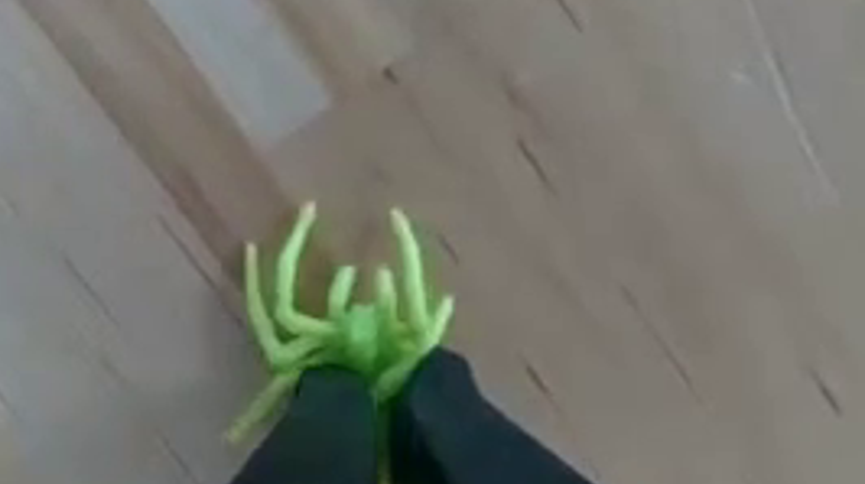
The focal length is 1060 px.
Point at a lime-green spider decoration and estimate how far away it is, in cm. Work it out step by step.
Pixel: (372, 339)
Edge pixels: (253, 321), (444, 335)
Size in pixels = √((444 - 253)² + (335 - 321)²) = 192 px
True size ≈ 1.8 cm
Depth = focal length · true size / size in pixels = 1060 · 1.8 / 192 = 9.9 cm
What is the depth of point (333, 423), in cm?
8.8
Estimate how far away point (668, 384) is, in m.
0.10
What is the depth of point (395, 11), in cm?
9.2
